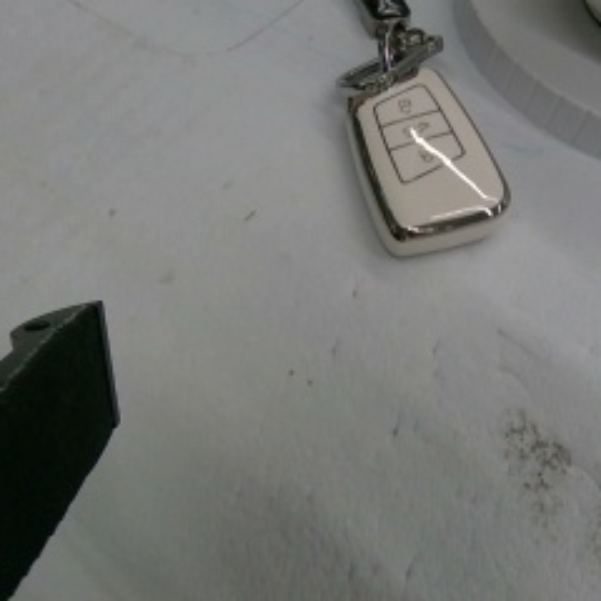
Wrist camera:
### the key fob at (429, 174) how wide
Approximately 4.1cm.

